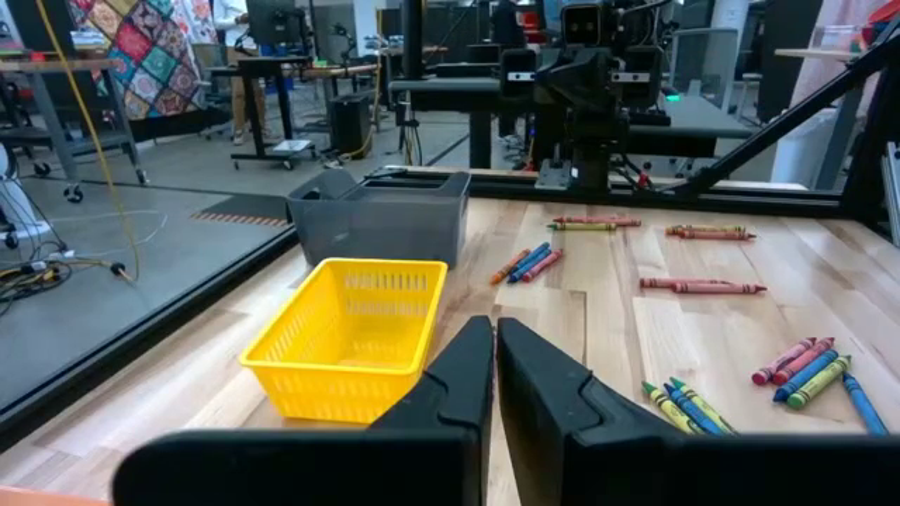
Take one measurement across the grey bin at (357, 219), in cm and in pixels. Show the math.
Actual size ≈ 18.9 cm
Edges: (291, 214), (464, 220)
Size in the image = √((464 - 291)² + (220 - 214)²) = 173 px
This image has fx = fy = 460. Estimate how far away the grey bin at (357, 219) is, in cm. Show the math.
Depth = focal length × actual size / size in the image = 460 × 18.9 / 173 = 50.3 cm
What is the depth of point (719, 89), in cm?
374.1
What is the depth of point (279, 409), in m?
0.30
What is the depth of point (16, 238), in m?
2.73
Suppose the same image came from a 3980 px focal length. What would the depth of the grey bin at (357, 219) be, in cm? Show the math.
Depth = focal length × actual size / size in the image = 3980 × 18.9 / 173 = 434.8 cm
